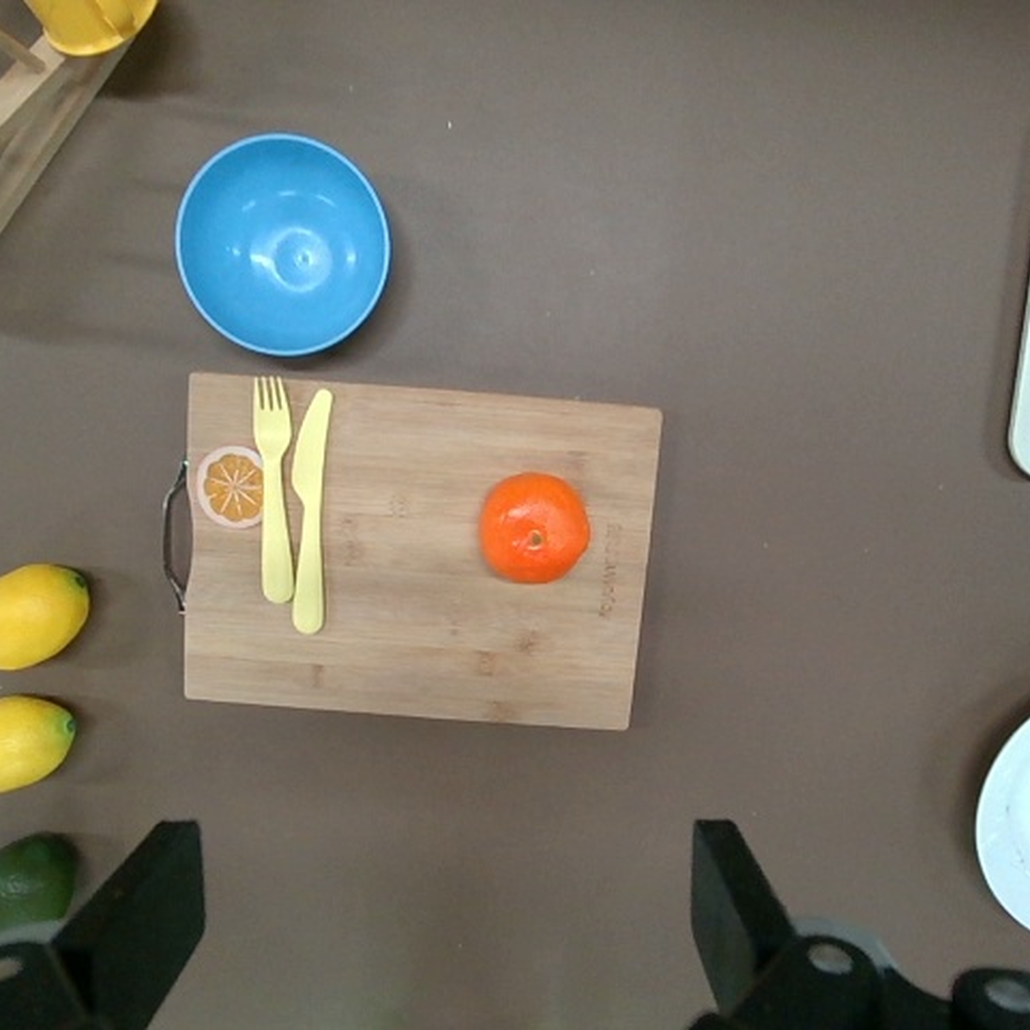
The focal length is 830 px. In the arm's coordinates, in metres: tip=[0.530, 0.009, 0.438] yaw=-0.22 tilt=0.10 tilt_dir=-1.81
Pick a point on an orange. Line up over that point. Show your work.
Orange: at (535, 526)
Where the gripper would land: (487, 504)
Gap right in the image ≈ 0.030 m
Gap up in the image ≈ -0.013 m
Image right, in the arm's axes = (cos(yaw), sin(yaw)) = (cos(-0.22), sin(-0.22)) = (0.976, -0.218)
Image up, in the arm's axes = (-sin(yaw), cos(yaw)) = (0.218, 0.976)
Move = gap right * image right + gap up * image up = 0.030 * (0.976, -0.218) + (-0.013) * (0.218, 0.976) = (0.026, -0.019) m
New position = tip + move = (0.530, 0.009) + (0.026, -0.019) = (0.556, -0.010) m
Length of the move = sqrt(0.026^2 + (-0.019)^2) = 0.032 m
Lined up already (within 0.02 m)? 0.032 >= 0.02, so no
